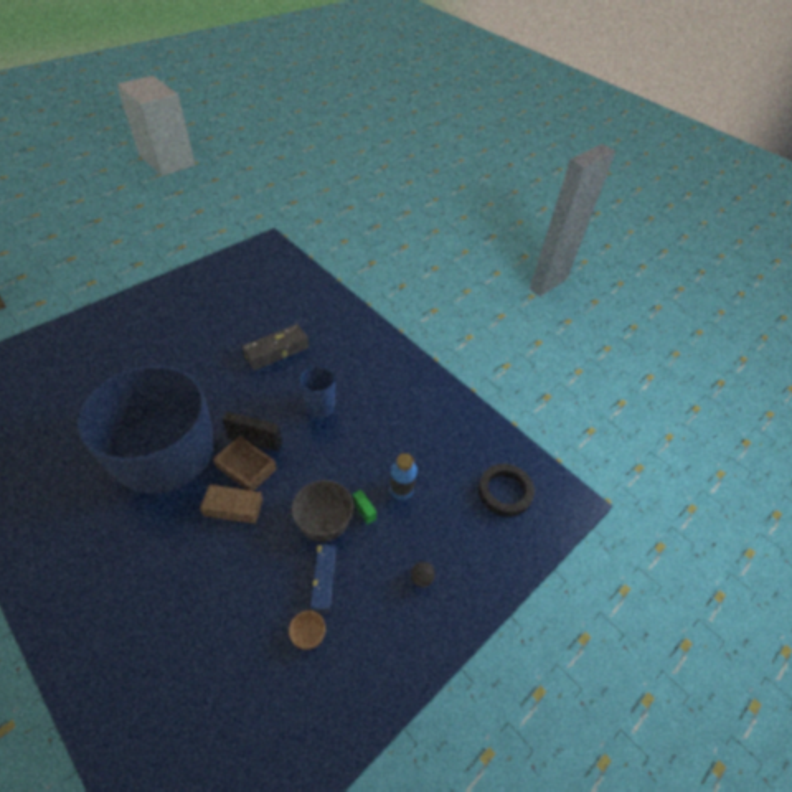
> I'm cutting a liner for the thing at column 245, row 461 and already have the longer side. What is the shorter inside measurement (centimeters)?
About 5.9 centimetres
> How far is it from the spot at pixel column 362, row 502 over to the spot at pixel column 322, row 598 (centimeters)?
About 18.6 centimetres
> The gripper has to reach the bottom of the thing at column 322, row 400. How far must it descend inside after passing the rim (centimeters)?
About 9.1 centimetres
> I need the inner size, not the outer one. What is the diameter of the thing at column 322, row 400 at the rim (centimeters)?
About 6.8 centimetres
